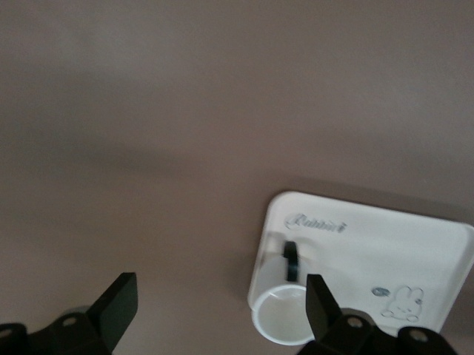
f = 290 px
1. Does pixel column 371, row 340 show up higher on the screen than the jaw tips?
no
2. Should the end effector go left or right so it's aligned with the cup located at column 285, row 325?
right
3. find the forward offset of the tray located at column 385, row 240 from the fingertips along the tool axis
25.5 centimetres
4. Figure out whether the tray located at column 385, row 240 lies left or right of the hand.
right
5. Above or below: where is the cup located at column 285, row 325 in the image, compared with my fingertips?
below
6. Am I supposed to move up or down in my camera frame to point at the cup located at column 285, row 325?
down
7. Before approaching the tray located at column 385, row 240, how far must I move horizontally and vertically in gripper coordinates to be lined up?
right by 22.6 centimetres, then down by 4.9 centimetres
